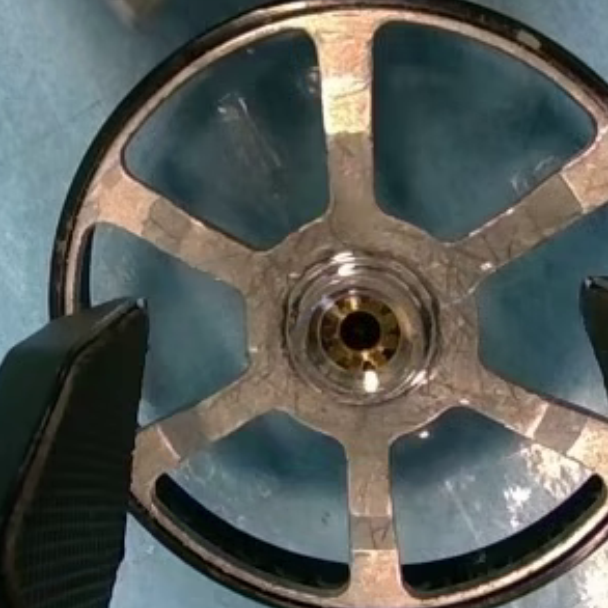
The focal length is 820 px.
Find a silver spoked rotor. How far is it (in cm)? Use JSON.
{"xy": [360, 301], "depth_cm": 10.4}
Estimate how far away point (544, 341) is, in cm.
12.8
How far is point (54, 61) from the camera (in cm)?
12.9
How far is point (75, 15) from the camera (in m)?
0.127
